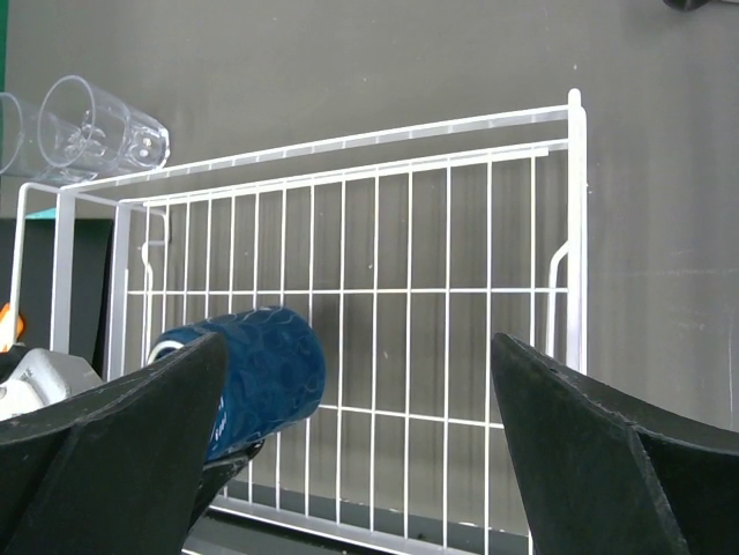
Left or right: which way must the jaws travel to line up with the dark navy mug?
Left.
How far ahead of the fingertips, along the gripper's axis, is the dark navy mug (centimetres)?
5.6 cm.
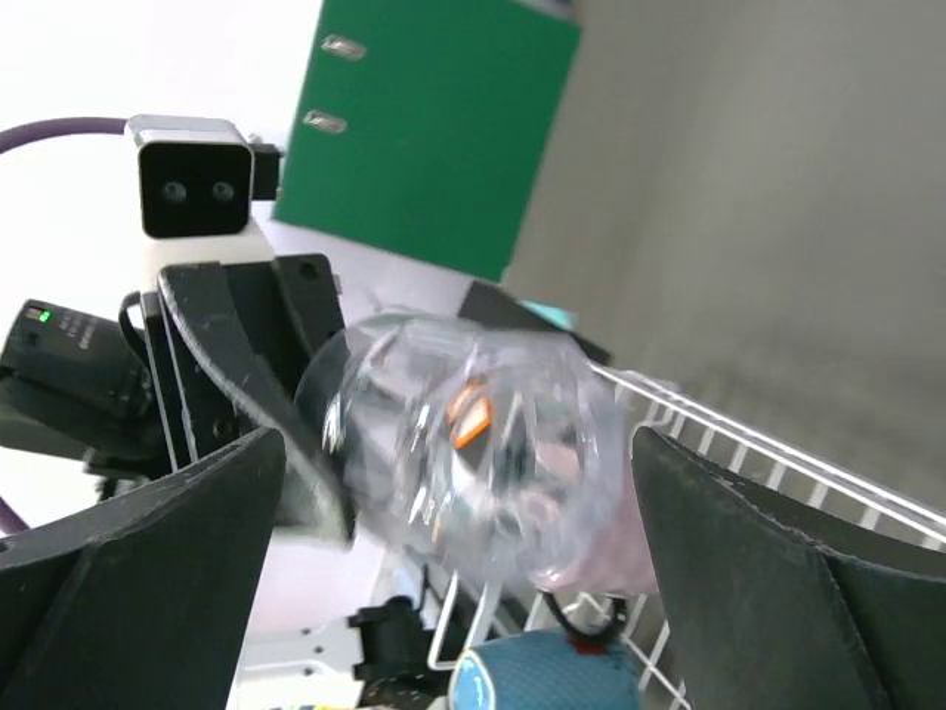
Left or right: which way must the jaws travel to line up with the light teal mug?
Right.
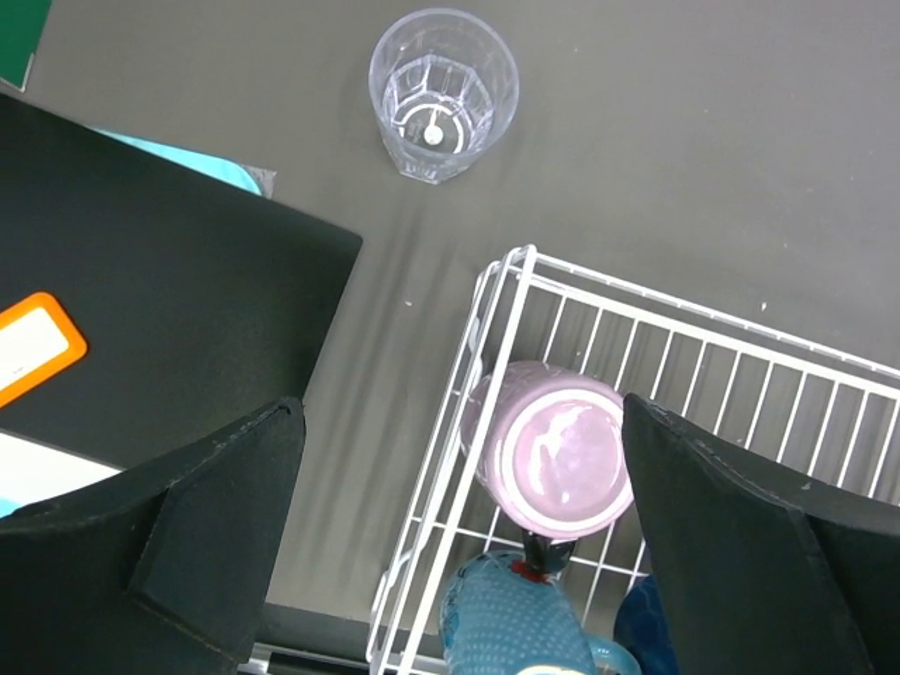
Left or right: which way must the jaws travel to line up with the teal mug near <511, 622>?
Right.
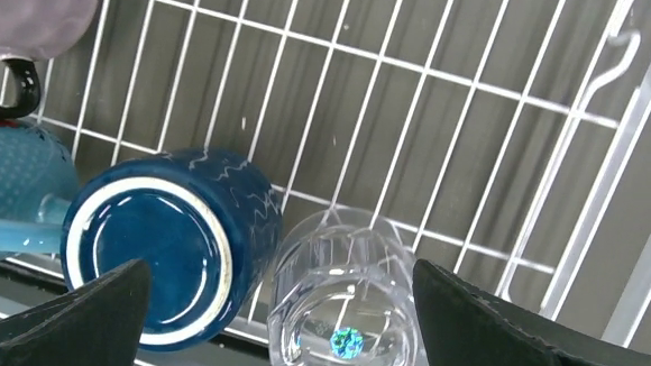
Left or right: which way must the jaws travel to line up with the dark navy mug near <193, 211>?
Left.
